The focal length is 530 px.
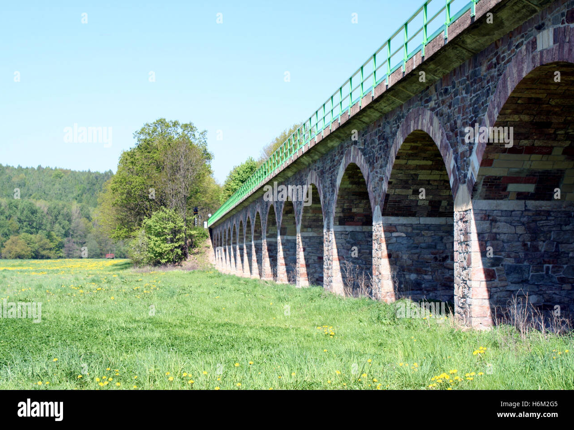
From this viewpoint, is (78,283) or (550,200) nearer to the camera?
(550,200)

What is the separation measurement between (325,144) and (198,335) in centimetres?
929

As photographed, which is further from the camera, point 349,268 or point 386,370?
point 349,268

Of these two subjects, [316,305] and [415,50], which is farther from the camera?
[316,305]

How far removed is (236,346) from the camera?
8.07 meters

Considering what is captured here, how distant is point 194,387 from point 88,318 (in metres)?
6.94

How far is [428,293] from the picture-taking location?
535 inches

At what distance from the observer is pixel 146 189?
156ft

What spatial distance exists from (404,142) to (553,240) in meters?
3.73

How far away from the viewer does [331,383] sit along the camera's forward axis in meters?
5.46

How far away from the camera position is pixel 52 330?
9.83 meters

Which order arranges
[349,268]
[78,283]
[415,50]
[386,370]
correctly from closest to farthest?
[386,370], [415,50], [349,268], [78,283]

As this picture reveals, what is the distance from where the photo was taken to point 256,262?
32.8 m

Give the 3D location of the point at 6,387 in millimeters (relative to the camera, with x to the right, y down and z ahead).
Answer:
(-2957, 1825, 5543)

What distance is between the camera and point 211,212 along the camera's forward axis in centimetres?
6210

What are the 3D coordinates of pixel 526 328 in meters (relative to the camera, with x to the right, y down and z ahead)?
(3.81, 1.80, 8.33)

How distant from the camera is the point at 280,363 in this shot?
6.57m

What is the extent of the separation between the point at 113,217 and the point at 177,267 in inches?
444

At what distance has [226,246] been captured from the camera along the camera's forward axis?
157ft

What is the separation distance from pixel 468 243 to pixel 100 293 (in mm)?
12951

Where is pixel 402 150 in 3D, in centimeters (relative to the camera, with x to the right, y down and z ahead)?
(258, -145, 1175)

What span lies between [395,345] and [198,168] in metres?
40.6
